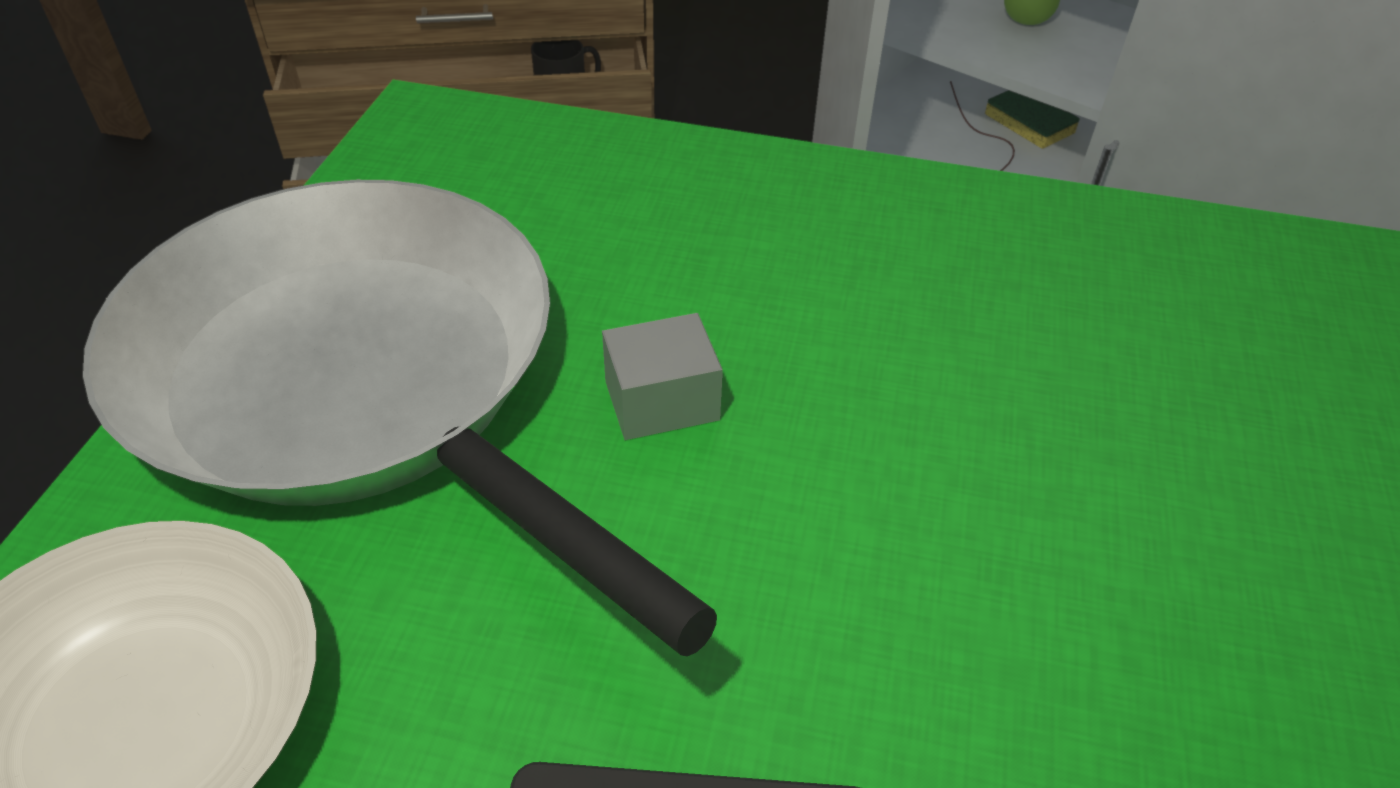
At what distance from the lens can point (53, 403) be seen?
5.200 ft

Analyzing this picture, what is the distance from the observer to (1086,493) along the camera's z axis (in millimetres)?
541

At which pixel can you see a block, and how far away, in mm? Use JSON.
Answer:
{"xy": [662, 375], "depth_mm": 535}

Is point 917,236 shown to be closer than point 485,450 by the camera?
No

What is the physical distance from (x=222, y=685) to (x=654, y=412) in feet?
0.784

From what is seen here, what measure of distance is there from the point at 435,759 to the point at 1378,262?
2.128ft

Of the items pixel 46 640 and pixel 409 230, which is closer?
pixel 46 640

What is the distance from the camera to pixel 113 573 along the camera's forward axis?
0.472m

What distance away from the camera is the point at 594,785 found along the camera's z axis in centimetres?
42.3

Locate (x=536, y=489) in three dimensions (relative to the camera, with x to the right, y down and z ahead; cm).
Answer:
(-7.3, 4.3, 46.5)

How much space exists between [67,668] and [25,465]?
1258 mm

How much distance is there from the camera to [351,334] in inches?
23.80

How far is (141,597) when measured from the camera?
1.555 ft

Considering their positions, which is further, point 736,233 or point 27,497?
point 27,497

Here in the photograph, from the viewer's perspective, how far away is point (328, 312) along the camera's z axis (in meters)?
0.617

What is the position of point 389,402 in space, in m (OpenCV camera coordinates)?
(-0.170, 0.005, 0.569)

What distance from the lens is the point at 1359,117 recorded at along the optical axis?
1.047 metres

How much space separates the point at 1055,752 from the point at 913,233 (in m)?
0.355
